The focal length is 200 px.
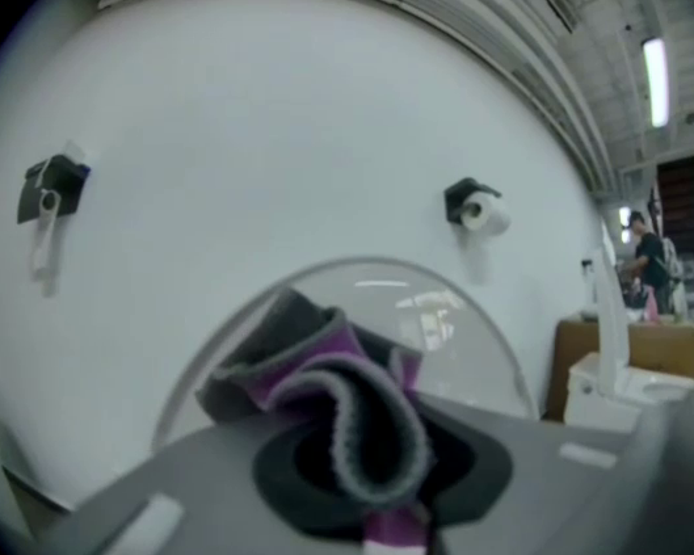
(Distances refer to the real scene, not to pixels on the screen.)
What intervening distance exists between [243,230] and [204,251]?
0.08 meters

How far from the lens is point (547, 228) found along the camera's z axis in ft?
2.40

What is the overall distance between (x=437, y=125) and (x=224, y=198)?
67.4 centimetres

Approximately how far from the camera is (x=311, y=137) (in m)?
0.41

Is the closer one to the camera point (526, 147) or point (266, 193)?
point (266, 193)

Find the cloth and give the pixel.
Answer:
[336,398]

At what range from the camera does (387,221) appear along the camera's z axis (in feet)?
1.44

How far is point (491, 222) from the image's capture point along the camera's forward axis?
0.41m

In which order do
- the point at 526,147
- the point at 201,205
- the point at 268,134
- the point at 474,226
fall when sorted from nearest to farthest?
1. the point at 201,205
2. the point at 268,134
3. the point at 474,226
4. the point at 526,147

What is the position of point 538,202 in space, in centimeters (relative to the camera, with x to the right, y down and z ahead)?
(98.9, -42.8, 73.0)

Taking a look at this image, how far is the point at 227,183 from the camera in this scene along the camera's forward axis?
35.1 centimetres

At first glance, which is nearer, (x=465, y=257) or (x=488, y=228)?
(x=488, y=228)

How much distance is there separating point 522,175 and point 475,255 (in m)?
0.69

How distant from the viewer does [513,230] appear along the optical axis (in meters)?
0.60

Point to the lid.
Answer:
[466, 340]

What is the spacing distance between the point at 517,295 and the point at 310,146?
2.678 feet

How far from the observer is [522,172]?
28.00 inches

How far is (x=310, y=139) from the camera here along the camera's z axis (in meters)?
0.41

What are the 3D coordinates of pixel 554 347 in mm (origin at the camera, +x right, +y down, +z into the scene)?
(1082, 352, 662)
